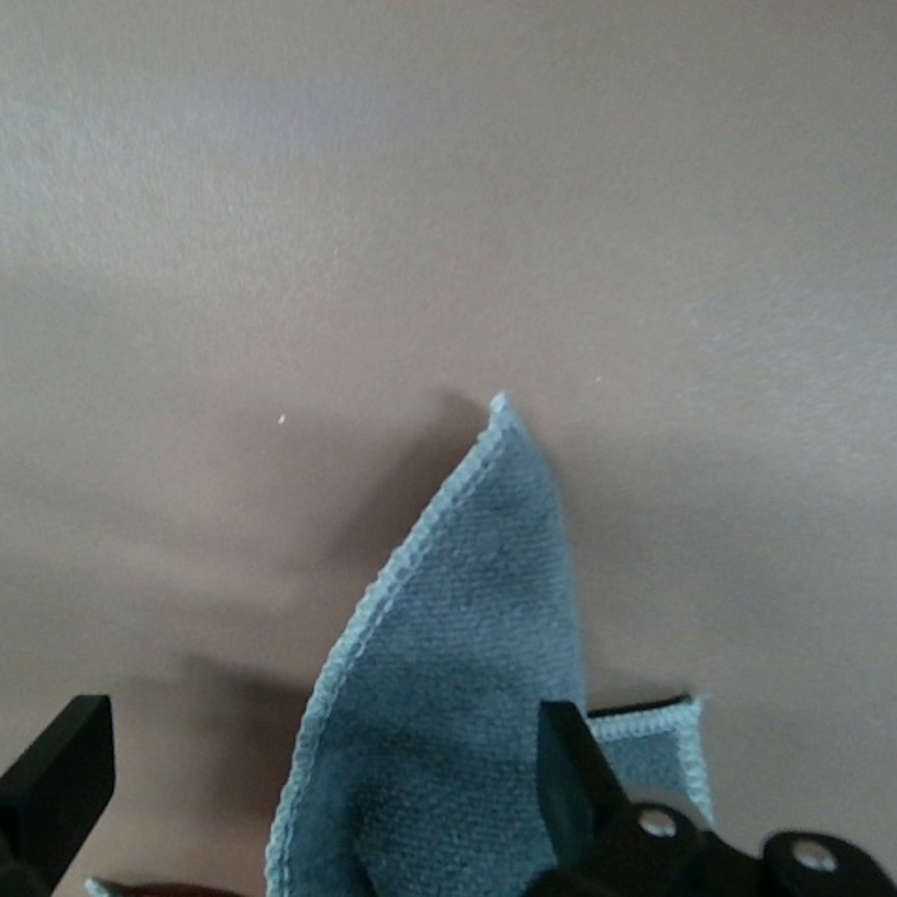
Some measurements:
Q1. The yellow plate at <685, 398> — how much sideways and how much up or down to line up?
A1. I don't see a yellow plate.

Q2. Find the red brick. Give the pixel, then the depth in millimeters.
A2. I can't see the red brick here.

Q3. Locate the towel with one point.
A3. <451, 654>

